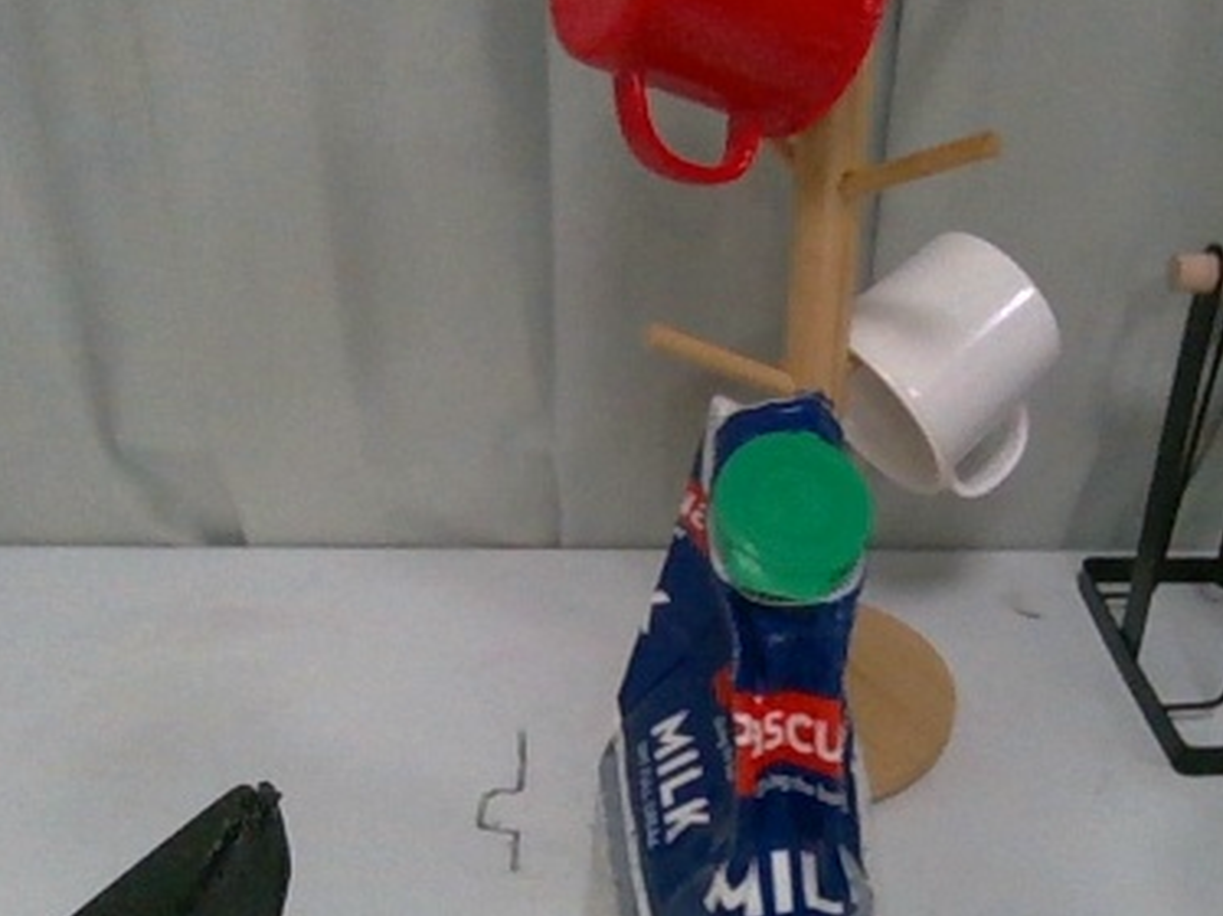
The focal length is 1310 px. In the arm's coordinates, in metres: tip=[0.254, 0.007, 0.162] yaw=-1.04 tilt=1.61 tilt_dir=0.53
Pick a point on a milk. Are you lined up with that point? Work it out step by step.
Milk: at (740, 865)
Going straight down, the gripper lands: below the image
Error right in the image ≈ 0.009 m
Error up in the image ≈ 0.116 m
Image right, in the arm's axes = (cos(yaw), sin(yaw)) = (cos(-1.04), sin(-1.04)) = (0.506, -0.862)
Image up, in the arm's axes = (-sin(yaw), cos(yaw)) = (0.862, 0.506)
Move = error right × image right + error up × image up = 0.009 × (0.506, -0.862) + 0.116 × (0.862, 0.506) = (0.105, 0.051) m
Target = tip + move = (0.254, 0.007) + (0.105, 0.051) = (0.359, 0.058) m
Distance to move = √(0.105² + 0.051²) = 0.117 m
Lined up (within 0.02 m)? 0.117 ≥ 0.02, so no
